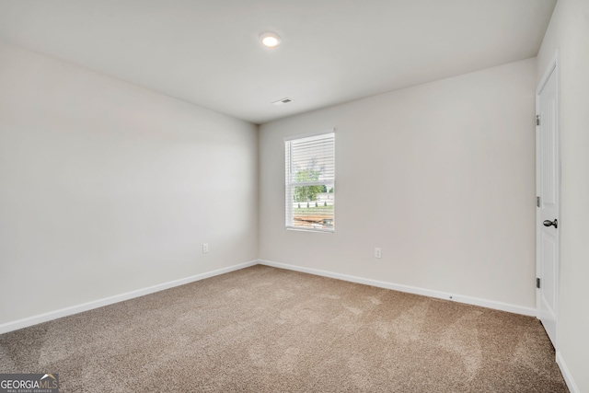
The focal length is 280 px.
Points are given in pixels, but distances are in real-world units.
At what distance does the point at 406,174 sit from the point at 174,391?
2999 millimetres

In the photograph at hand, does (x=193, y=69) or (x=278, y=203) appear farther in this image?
(x=278, y=203)

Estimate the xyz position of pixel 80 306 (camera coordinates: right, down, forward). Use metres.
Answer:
(-2.12, 1.09, 2.75)

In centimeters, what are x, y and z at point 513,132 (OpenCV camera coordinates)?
(211, -62, 268)

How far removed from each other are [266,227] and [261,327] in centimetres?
241

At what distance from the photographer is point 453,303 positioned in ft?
9.59

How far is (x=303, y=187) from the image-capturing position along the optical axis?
4375 millimetres

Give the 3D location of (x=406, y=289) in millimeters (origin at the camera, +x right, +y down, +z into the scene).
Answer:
(1330, 1106, 3295)

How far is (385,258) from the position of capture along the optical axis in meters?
3.46

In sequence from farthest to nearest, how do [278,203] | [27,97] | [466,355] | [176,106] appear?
[278,203] > [176,106] > [27,97] > [466,355]

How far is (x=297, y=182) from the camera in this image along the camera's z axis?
442 centimetres

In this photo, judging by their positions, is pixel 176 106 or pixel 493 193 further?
pixel 176 106

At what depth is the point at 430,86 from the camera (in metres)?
3.14

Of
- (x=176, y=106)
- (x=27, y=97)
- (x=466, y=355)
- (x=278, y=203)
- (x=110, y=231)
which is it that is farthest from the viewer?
(x=278, y=203)

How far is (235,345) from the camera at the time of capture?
211 cm

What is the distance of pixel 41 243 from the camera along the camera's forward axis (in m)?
2.53

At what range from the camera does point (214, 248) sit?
4.11 metres

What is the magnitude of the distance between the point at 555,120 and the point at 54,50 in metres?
4.13

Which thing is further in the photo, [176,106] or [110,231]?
[176,106]

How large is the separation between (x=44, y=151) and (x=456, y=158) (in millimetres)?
4072

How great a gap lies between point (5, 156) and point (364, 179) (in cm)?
362

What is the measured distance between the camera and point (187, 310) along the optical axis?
280cm

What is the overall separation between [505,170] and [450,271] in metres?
1.17
